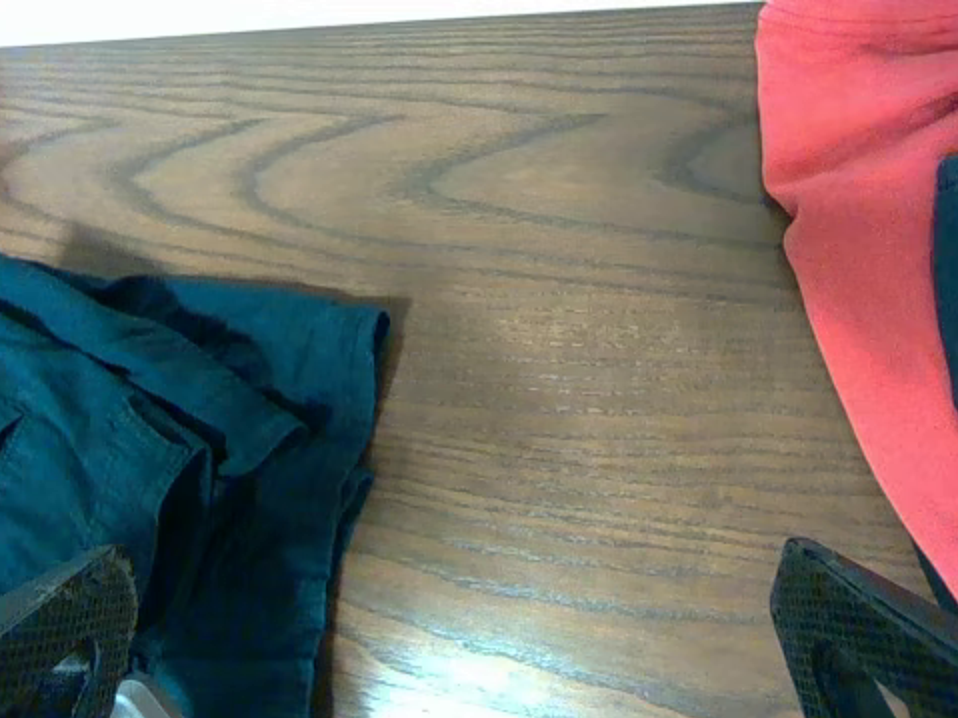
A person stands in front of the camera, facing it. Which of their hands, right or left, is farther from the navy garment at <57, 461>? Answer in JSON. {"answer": "left"}
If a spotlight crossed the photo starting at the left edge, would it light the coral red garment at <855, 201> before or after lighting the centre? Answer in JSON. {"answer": "after"}
